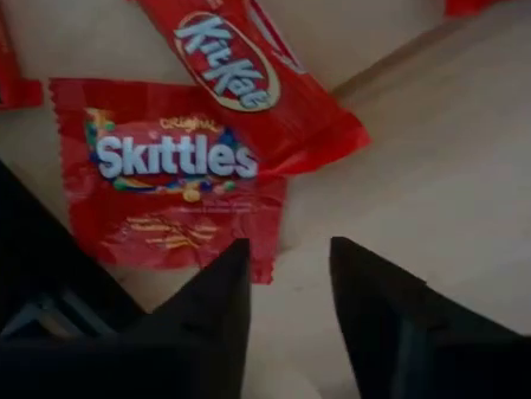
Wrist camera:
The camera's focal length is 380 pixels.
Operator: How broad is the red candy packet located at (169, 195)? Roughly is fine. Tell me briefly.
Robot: About 8 cm.
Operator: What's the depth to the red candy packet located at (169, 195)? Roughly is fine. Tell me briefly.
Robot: It's about 13 cm away.
